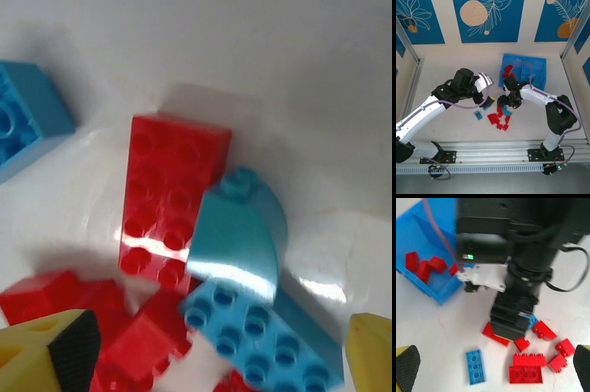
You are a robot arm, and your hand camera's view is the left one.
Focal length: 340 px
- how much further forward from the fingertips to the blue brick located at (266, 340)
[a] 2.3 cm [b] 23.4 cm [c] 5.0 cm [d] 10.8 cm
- [a]
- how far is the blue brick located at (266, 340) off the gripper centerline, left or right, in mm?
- Right by 17 mm
